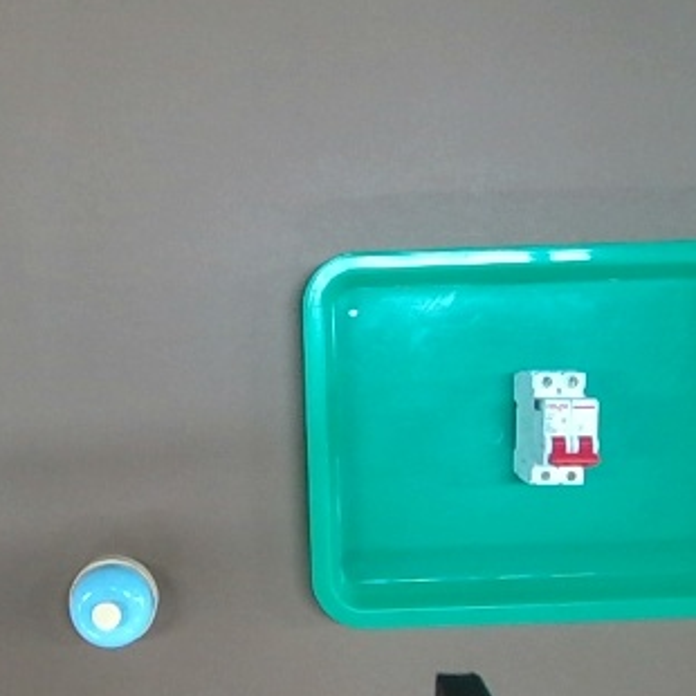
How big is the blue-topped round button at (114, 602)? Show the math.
Real size ≈ 6.2 cm
Edge pixels: (114, 557), (114, 647)
Size in the image = 647 - 557 = 90 px
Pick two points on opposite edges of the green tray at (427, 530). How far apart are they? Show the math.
Real size ≈ 26.3 cm
Edge pixels: (540, 246), (553, 621)
Size in the image = √((553 - 540)² + (621 - 246)²) = 375 px
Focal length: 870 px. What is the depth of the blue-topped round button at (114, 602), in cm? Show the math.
Distance from the camera = focal length × real size / size in the image = 870 × 6.2 / 90 = 59.9 cm
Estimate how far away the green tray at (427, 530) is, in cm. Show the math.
Distance from the camera = focal length × real size / size in the image = 870 × 26.3 / 375 = 61.0 cm
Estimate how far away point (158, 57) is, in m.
0.621
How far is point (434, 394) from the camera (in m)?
0.631
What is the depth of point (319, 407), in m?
0.604
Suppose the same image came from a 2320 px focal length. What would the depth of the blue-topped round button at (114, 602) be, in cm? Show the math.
Distance from the camera = focal length × real size / size in the image = 2320 × 6.2 / 90 = 159.8 cm
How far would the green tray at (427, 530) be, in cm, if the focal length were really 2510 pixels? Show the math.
Distance from the camera = focal length × real size / size in the image = 2510 × 26.3 / 375 = 176.0 cm
